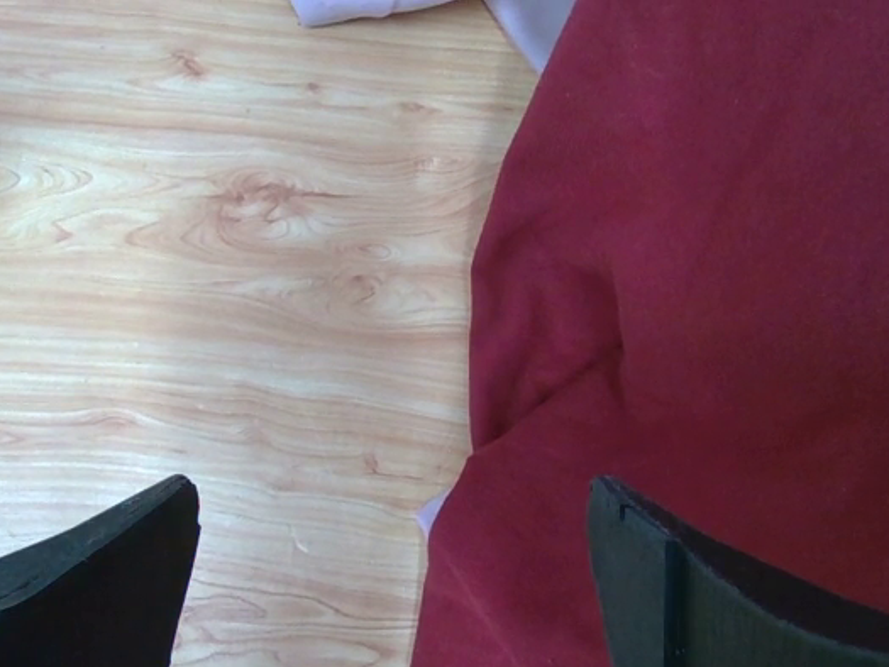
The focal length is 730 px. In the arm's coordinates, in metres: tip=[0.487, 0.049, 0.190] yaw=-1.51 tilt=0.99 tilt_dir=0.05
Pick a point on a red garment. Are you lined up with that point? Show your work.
Red garment: at (808, 283)
Spot straight below the gripper: (403, 492)
Error right in the image: about 0.095 m
Error up in the image: about 0.048 m
Image right, in the arm's axes = (cos(yaw), sin(yaw)) = (cos(-1.51), sin(-1.51)) = (0.061, -0.998)
Image up, in the arm's axes = (-sin(yaw), cos(yaw)) = (0.998, 0.061)
Move = error right * image right + error up * image up = 0.095 * (0.061, -0.998) + 0.048 * (0.998, 0.061) = (0.054, -0.092) m
New position = tip + move = (0.487, 0.049) + (0.054, -0.092) = (0.541, -0.043) m
Length of the move = sqrt(0.054^2 + (-0.092)^2) = 0.107 m
Lined up (within 0.02 m)? 0.107 >= 0.02, so no
